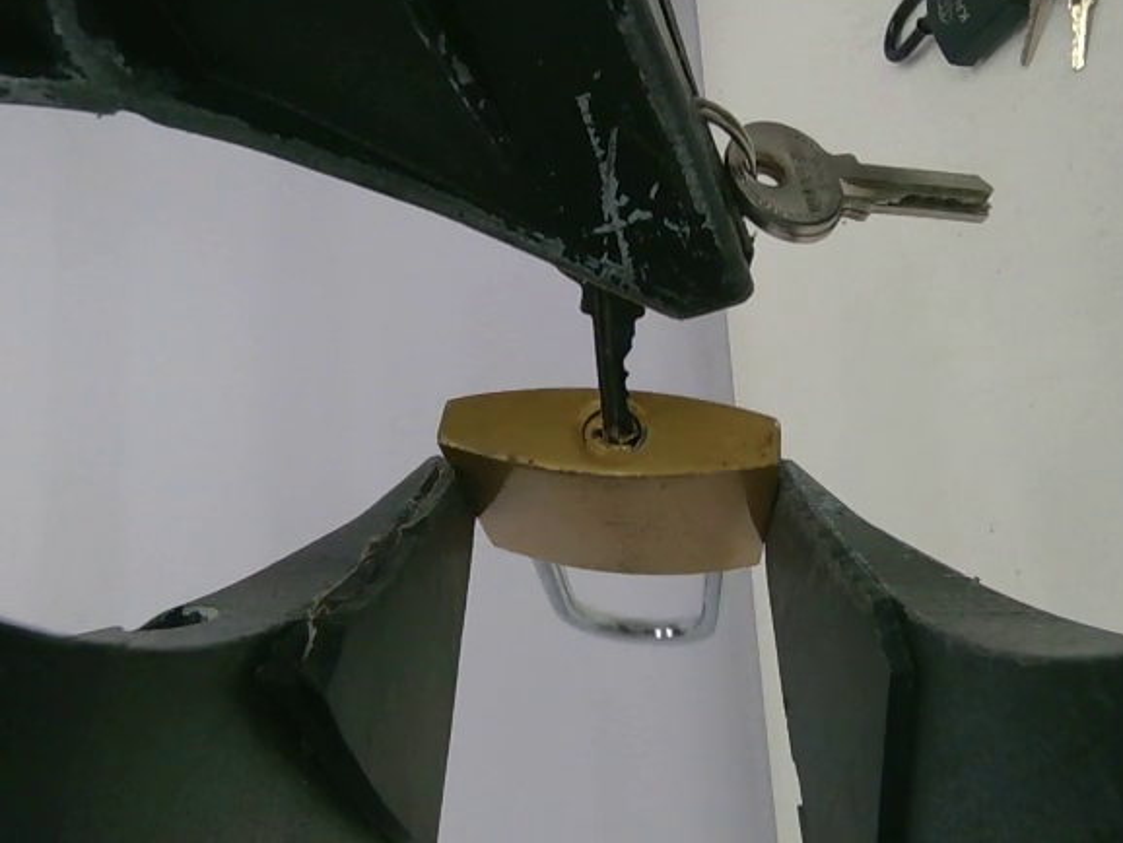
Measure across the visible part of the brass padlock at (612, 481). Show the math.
Physical span ≈ 5.5 cm
Opposite edges: (456, 471), (774, 492)
Span in the image = √((774 − 456)² + (492 − 471)²) = 319 px
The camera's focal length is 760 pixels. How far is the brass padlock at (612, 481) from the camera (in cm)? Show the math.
Depth = focal length × physical span ÷ span in the image = 760 × 5.5 ÷ 319 = 13.1 cm
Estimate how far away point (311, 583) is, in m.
0.083
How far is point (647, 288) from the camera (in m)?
0.109
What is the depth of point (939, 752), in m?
0.062
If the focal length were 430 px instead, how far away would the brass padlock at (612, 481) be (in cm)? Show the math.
Depth = focal length × physical span ÷ span in the image = 430 × 5.5 ÷ 319 = 7.4 cm
